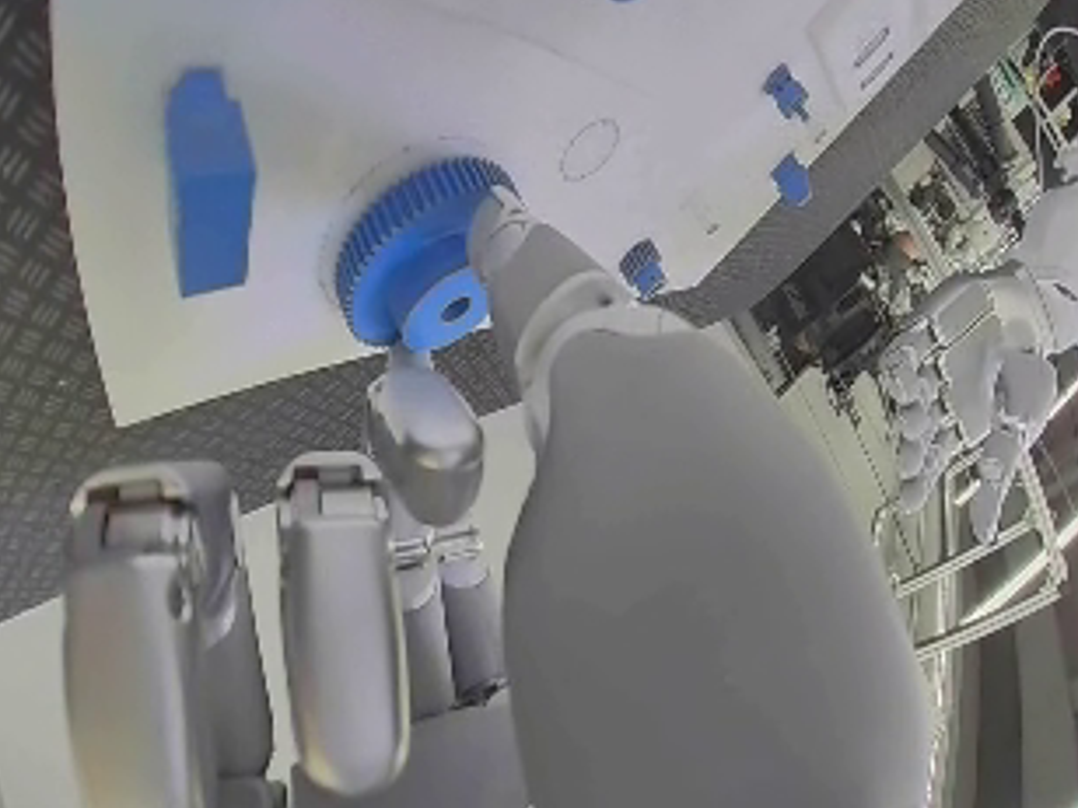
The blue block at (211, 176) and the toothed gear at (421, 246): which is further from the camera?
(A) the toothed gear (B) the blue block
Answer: A
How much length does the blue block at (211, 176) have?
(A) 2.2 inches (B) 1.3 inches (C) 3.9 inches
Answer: B
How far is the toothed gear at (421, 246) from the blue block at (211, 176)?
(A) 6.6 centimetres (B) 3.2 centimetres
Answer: A
